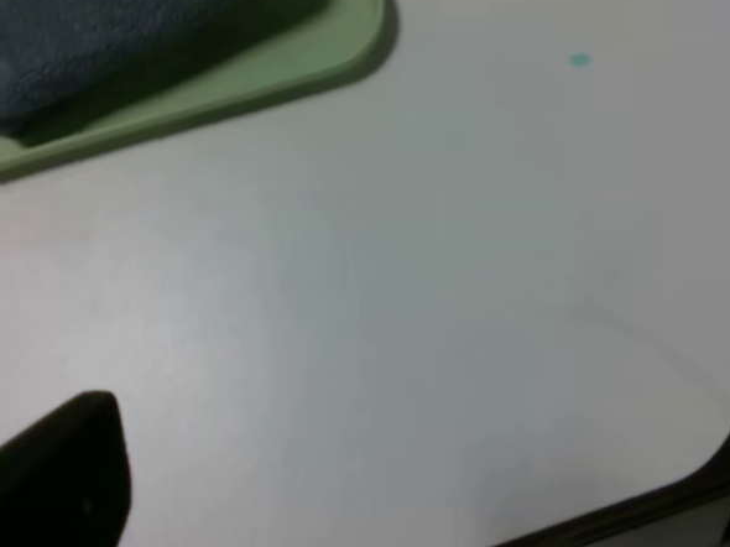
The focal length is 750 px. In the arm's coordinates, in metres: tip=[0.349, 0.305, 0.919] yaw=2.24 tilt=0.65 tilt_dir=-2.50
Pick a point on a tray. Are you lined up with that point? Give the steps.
Tray: pixel (333, 52)
Where the gripper would land if it went straight down: (399, 439)
Error right in the image ~ -0.030 m
Error up in the image ~ 0.178 m
Image right, in the arm's axes = (cos(yaw), sin(yaw)) = (cos(2.24), sin(2.24)) = (-0.620, 0.784)
Image up, in the arm's axes = (-sin(yaw), cos(yaw)) = (-0.784, -0.620)
Move = error right * image right + error up * image up = -0.030 * (-0.620, 0.784) + 0.178 * (-0.784, -0.620) = (-0.121, -0.134) m
Target = tip + move = (0.349, 0.305) + (-0.121, -0.134) = (0.228, 0.171) m
Distance to move = sqrt((-0.121)**2 + (-0.134)**2) = 0.181 m
Lined up (within 0.02 m)? 0.181 >= 0.02, so no
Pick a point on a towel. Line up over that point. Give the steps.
Towel: pixel (111, 9)
Where the gripper would land if it went straight down: (399, 439)
Error right in the image ~ -0.121 m
Error up in the image ~ 0.177 m
Image right, in the arm's axes = (cos(yaw), sin(yaw)) = (cos(2.24), sin(2.24)) = (-0.620, 0.784)
Image up, in the arm's axes = (-sin(yaw), cos(yaw)) = (-0.784, -0.620)
Move = error right * image right + error up * image up = -0.121 * (-0.620, 0.784) + 0.177 * (-0.784, -0.620) = (-0.064, -0.205) m
Target = tip + move = (0.349, 0.305) + (-0.064, -0.205) = (0.285, 0.100) m
Distance to move = sqrt((-0.064)**2 + (-0.205)**2) = 0.215 m
Lined up before moving (within 0.02 m)? 0.215 >= 0.02, so no
